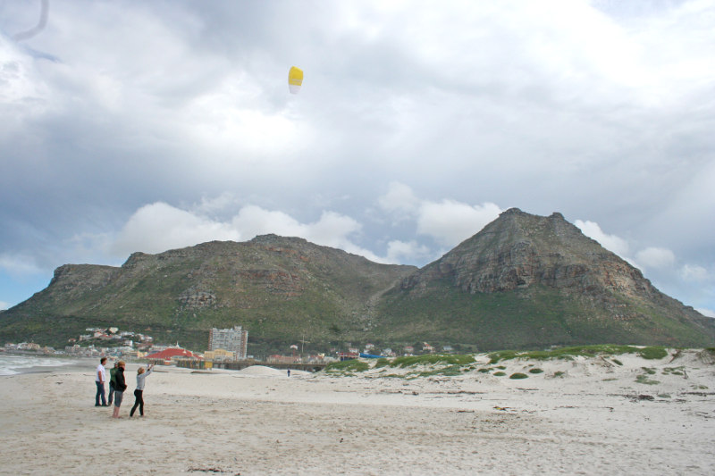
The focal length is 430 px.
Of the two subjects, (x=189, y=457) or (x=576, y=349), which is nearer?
(x=189, y=457)

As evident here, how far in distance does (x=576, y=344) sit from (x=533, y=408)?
6438 cm

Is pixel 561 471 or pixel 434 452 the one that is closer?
pixel 561 471

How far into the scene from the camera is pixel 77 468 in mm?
6457

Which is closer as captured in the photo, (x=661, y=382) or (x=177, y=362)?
(x=661, y=382)

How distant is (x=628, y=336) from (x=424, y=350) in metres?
33.5

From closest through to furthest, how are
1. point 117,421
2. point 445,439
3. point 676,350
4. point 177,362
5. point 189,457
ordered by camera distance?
point 189,457
point 445,439
point 117,421
point 676,350
point 177,362

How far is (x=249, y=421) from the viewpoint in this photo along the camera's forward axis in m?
11.3

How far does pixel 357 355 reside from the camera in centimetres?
7588

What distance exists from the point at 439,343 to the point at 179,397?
65.9m

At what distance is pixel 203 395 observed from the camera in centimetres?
2136

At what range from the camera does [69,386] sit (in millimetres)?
24281

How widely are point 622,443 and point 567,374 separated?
42.5 feet

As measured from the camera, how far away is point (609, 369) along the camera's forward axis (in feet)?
66.1

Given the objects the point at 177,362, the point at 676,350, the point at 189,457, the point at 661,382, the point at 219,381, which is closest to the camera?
the point at 189,457

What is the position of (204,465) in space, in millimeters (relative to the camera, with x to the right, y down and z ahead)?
(-2400, 3568, 6691)

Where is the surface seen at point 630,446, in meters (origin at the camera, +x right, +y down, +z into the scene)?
(4.96, 3.80, 7.76)

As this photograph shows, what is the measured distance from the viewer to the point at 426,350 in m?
76.4

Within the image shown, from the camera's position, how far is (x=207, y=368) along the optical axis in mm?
71688

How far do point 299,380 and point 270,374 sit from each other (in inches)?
677

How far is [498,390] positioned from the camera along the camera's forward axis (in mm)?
18703

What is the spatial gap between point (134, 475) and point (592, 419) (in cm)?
1064

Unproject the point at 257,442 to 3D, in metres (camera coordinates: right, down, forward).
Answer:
(-1.99, 4.09, 8.54)
